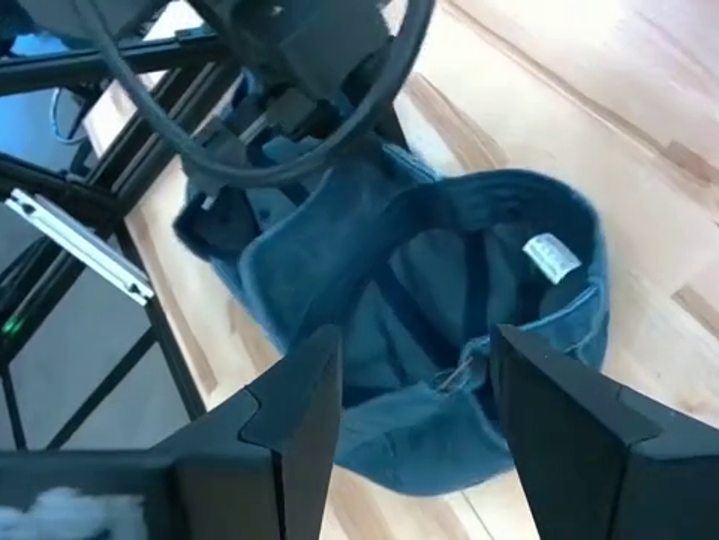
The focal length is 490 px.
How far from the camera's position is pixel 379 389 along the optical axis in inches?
12.52

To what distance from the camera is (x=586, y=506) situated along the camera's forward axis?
6.8 cm

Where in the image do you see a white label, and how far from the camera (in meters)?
(551, 257), 0.258 meters

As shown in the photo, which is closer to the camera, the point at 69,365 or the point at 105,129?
the point at 105,129

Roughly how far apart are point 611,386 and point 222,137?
23.1 centimetres

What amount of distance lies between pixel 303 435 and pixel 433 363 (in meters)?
0.248

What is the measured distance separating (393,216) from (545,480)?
259mm

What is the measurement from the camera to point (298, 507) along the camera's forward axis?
6.9 centimetres

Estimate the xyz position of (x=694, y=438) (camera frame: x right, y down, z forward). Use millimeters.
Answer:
(42, 21, 60)

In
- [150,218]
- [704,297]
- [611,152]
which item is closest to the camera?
[704,297]

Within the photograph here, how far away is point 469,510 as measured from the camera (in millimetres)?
292

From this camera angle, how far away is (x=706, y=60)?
0.271m

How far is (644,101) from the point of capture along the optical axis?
11.18 inches

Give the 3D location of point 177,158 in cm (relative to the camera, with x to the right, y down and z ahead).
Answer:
(-18.8, -11.5, 51.2)

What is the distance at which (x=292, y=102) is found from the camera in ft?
0.823

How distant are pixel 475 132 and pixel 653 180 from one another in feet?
0.392

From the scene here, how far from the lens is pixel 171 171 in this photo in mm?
513

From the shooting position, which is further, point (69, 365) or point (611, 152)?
point (69, 365)
